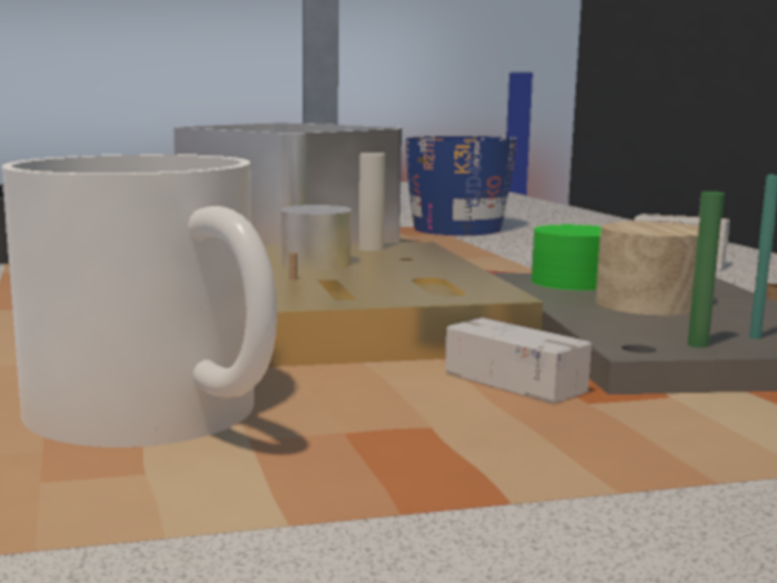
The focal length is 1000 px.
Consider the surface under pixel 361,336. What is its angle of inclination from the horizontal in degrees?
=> 90
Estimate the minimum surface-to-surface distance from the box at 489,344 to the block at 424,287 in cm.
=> 1.1
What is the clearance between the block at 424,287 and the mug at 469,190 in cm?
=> 18.6
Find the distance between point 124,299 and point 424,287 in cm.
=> 20.6
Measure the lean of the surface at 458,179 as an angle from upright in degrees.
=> 6
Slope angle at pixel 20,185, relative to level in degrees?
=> 90
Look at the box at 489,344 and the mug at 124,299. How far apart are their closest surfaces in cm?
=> 8.8
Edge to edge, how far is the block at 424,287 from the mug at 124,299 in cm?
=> 2.9
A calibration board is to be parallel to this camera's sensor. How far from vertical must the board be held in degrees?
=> 12
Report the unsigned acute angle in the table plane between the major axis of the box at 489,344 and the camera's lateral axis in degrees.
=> 45
